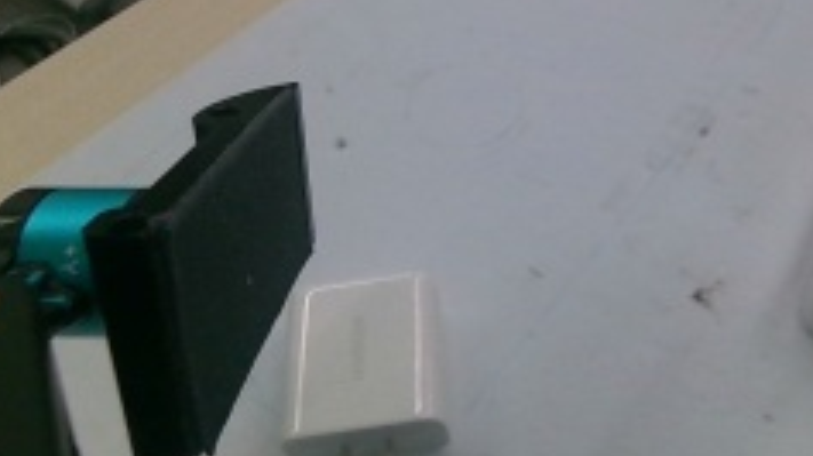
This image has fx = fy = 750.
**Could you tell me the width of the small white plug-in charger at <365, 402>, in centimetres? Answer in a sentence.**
The real width of the small white plug-in charger at <365, 402> is roughly 4.2 centimetres.

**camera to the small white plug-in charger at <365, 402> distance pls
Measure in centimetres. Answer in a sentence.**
The camera is separated from the small white plug-in charger at <365, 402> by 21.0 centimetres.

